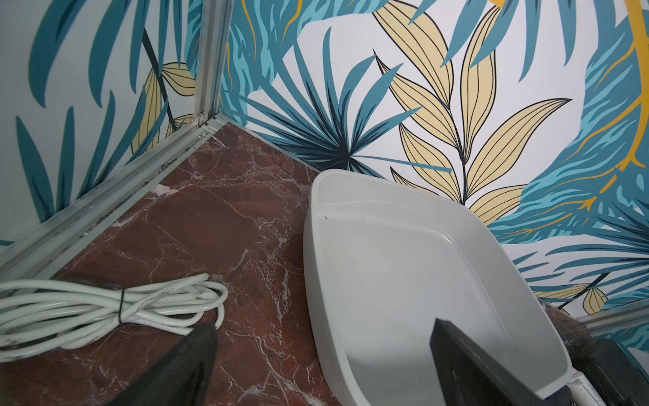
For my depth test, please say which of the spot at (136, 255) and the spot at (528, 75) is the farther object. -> the spot at (528, 75)
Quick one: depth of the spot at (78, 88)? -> 0.244 m
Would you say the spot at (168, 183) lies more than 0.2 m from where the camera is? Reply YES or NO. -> YES
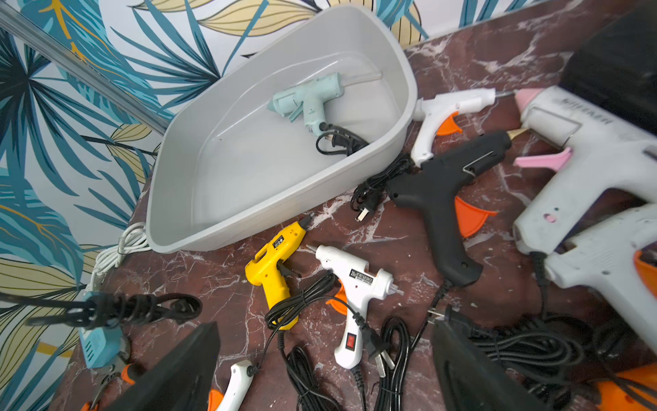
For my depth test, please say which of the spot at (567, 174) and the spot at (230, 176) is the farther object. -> the spot at (230, 176)
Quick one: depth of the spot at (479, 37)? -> 0.369 m
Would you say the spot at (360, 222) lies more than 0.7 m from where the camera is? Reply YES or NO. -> NO
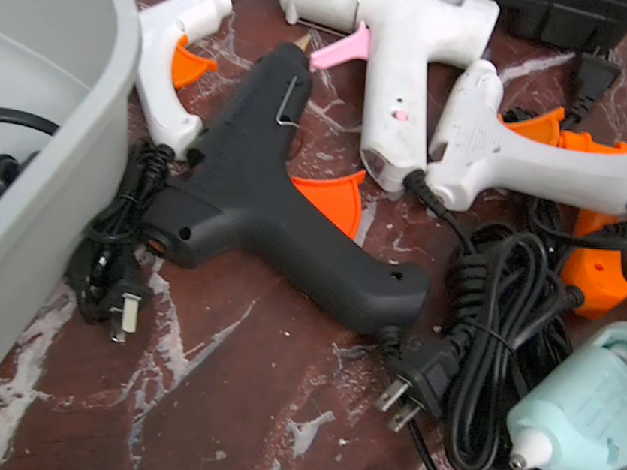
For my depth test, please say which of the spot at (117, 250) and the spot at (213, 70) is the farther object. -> the spot at (213, 70)
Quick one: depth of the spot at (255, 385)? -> 0.240 m
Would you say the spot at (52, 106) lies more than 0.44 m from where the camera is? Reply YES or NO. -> NO
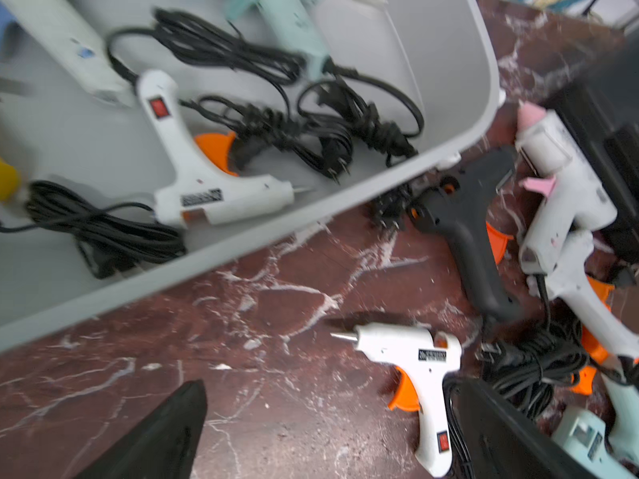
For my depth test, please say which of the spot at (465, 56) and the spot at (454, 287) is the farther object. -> the spot at (454, 287)
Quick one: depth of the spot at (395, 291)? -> 0.262 m
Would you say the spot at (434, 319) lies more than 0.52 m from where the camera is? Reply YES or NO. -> NO
